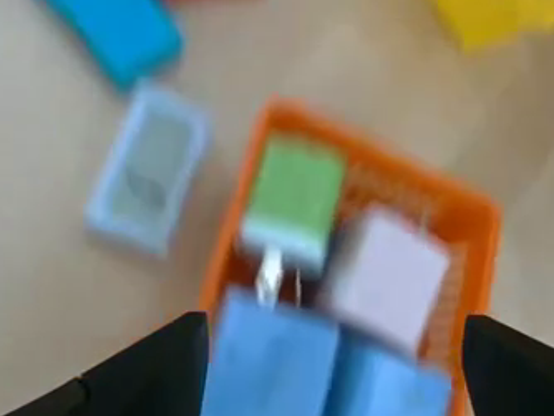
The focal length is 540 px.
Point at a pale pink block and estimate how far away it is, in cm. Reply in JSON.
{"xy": [390, 275], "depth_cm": 20.6}
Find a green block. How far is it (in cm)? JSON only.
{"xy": [294, 193], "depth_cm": 18.6}
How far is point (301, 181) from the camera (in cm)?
18.7
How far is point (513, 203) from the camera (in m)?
0.313
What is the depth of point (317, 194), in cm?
18.7
